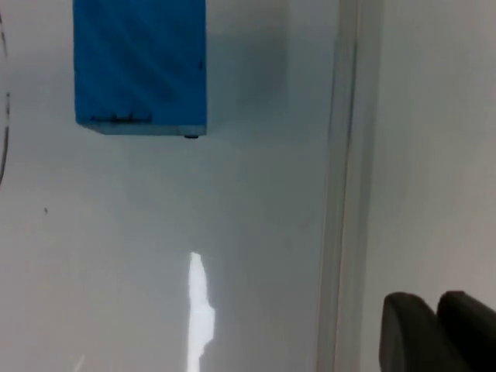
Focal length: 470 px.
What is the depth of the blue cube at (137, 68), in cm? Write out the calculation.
Physical size ≈ 5.0 cm
Edge pixels: (74, 68), (205, 68)
Size in pixels = 205 − 74 = 131 px
Depth = focal length × physical size / size in pixels = 470 × 5.0 / 131 = 17.9 cm
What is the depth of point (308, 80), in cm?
24.0
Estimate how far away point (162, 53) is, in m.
0.186
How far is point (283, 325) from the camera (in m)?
0.242
